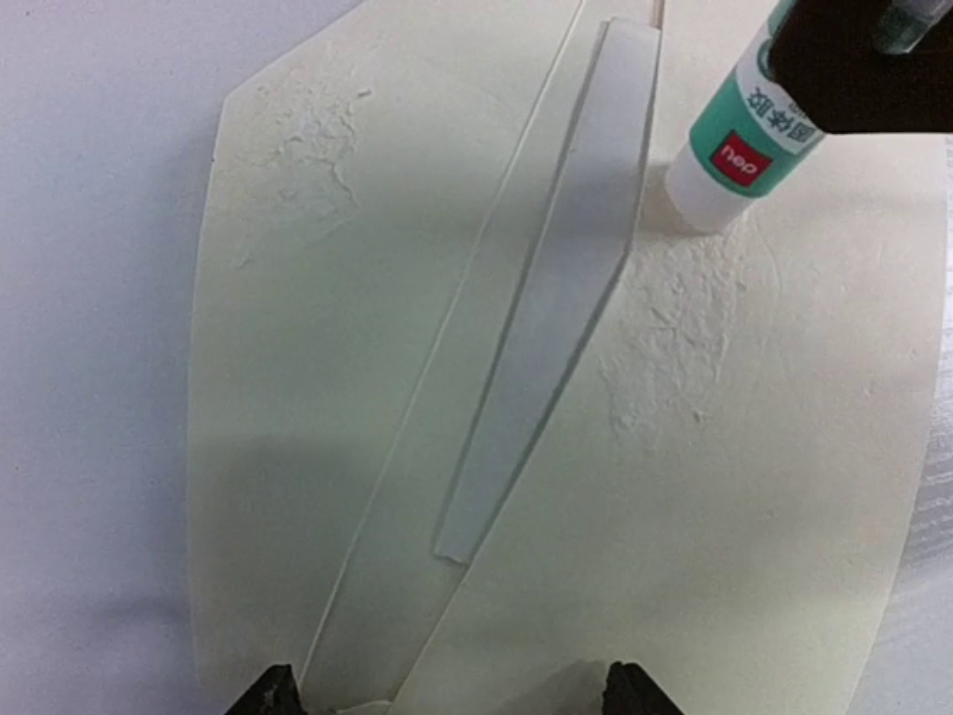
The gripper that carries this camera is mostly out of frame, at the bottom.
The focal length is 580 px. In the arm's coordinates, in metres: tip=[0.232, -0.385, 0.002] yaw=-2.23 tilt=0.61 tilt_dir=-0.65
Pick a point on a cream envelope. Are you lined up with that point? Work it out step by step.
Cream envelope: at (702, 525)
Spot straight below the gripper: (456, 694)
Gap right in the image ≈ 0.046 m
Gap up in the image ≈ 0.031 m
Image right, in the arm's axes = (cos(yaw), sin(yaw)) = (cos(-2.23), sin(-2.23)) = (-0.612, -0.790)
Image up, in the arm's axes = (-sin(yaw), cos(yaw)) = (0.790, -0.612)
Move = gap right · image right + gap up · image up = 0.046 · (-0.612, -0.790) + 0.031 · (0.790, -0.612) = (-0.004, -0.055) m
Target = tip + move = (0.232, -0.385) + (-0.004, -0.055) = (0.228, -0.440) m
Distance to move = √((-0.004)² + (-0.055)²) = 0.055 m
Lined up (within 0.02 m)? 0.055 ≥ 0.02, so no
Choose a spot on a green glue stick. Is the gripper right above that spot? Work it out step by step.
Green glue stick: at (751, 136)
Spot straight below the gripper: (456, 694)
Gap right in the image ≈ 0.048 m
Gap up in the image ≈ 0.090 m
Image right, in the arm's axes = (cos(yaw), sin(yaw)) = (cos(-2.23), sin(-2.23)) = (-0.612, -0.790)
Image up, in the arm's axes = (-sin(yaw), cos(yaw)) = (0.790, -0.612)
Move = gap right · image right + gap up · image up = 0.048 · (-0.612, -0.790) + 0.090 · (0.790, -0.612) = (0.042, -0.093) m
Target = tip + move = (0.232, -0.385) + (0.042, -0.093) = (0.274, -0.478) m
Distance to move = √(0.042² + (-0.093)²) = 0.102 m
Lined up (within 0.02 m)? 0.102 ≥ 0.02, so no
